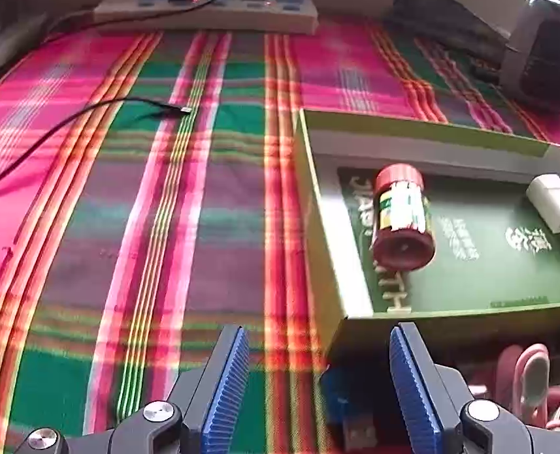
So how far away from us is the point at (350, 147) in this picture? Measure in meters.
I'd estimate 0.258 m.
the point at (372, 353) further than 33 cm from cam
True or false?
false
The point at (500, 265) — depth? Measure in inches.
That's 8.4 in.
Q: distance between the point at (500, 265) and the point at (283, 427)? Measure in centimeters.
My estimate is 15.8 cm.
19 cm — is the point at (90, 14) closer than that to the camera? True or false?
false
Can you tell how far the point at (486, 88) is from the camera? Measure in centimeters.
40.3 cm or so.
